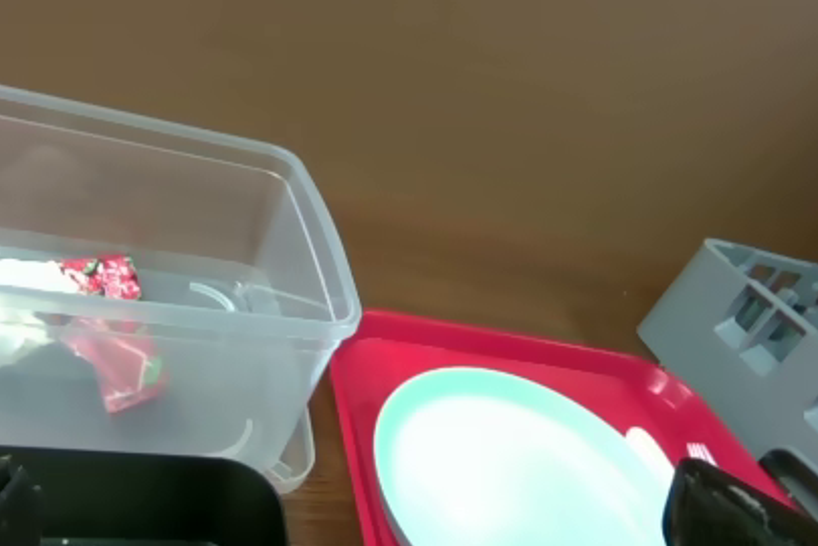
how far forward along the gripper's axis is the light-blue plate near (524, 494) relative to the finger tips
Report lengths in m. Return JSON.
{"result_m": 0.197}
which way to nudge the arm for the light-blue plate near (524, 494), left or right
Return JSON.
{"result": "right"}
